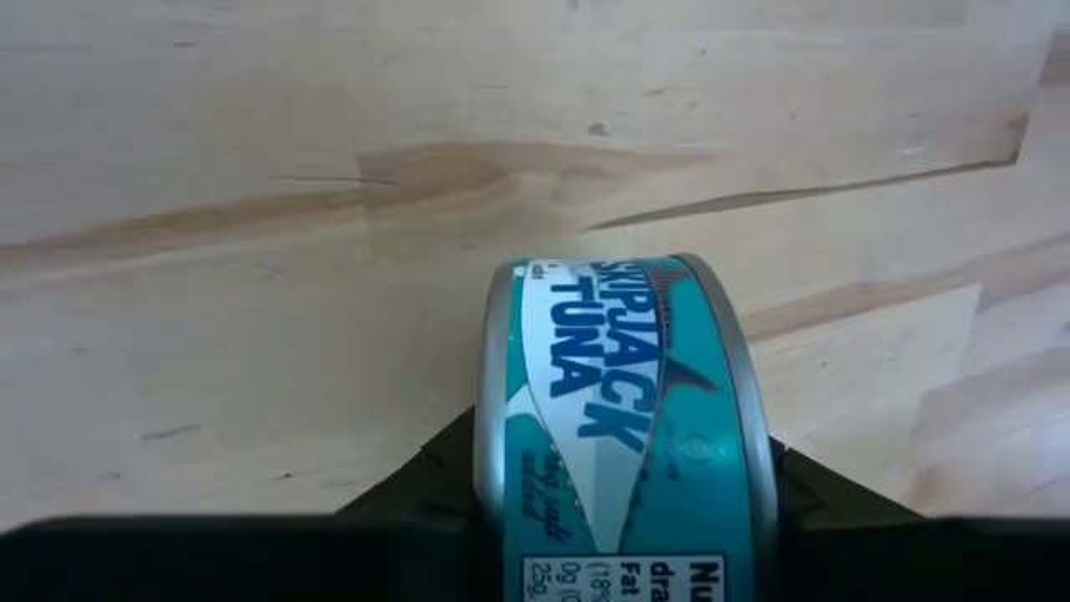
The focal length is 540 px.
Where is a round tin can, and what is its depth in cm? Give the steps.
Location: (626, 487)
Endpoints: (476, 435), (765, 426)
Apparent span = √((765 - 476)² + (435 - 426)²) = 289 px
True span ≈ 3.2 cm
Distance from the camera = focal length · true span / apparent span = 540 · 3.2 / 289 = 6.0 cm
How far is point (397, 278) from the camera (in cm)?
11.6
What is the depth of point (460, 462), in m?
0.071
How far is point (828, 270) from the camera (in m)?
0.168
